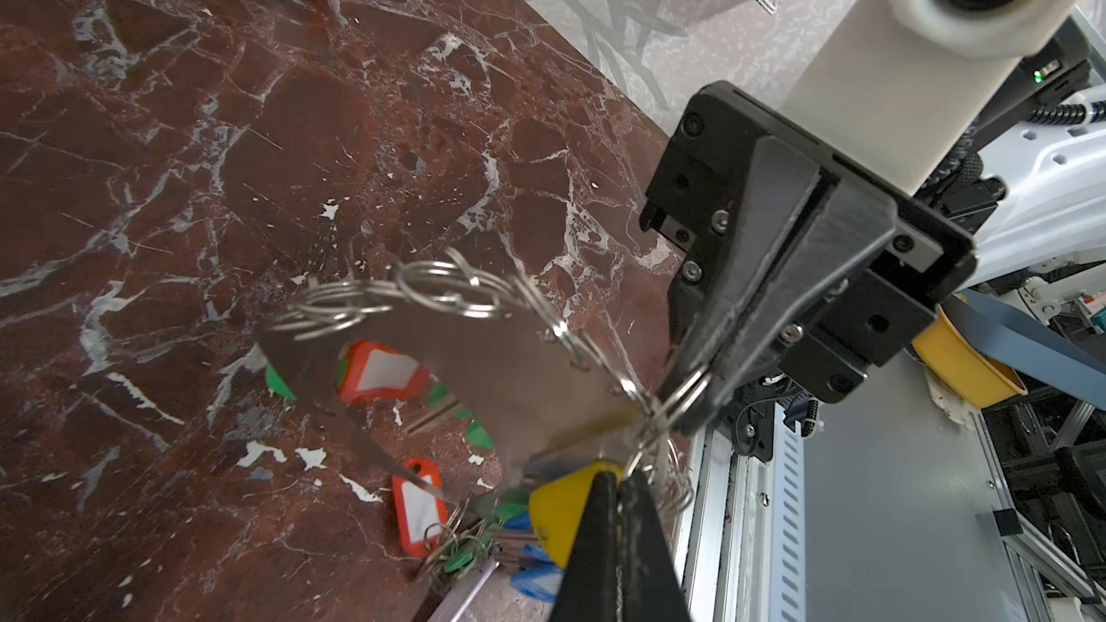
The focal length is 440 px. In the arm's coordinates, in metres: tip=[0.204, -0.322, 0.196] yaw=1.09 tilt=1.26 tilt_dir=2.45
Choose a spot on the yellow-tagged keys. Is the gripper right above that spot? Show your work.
Yellow-tagged keys: pixel (562, 512)
Spot straight below the gripper: (401, 598)
Gap right in the picture ≈ -0.006 m, ignoring height (the point only appears right of the landing spot because of the viewpoint)
Gap up in the picture ≈ 0.000 m
Picture right, in the arm's axes = (cos(yaw), sin(yaw)) = (cos(1.09), sin(1.09)) = (0.462, 0.887)
Picture up, in the arm's axes = (-sin(yaw), cos(yaw)) = (-0.887, 0.462)
Move = gap right × picture right + gap up × picture up = -0.006 × (0.462, 0.887) + 0.000 × (-0.887, 0.462) = (-0.003, -0.005) m
New position = tip + move = (0.204, -0.322) + (-0.003, -0.005) = (0.201, -0.327) m
Length of the move = √((-0.003)² + (-0.005)²) = 0.006 m
Lined up (within 0.02 m)? 0.006 < 0.02, so yes
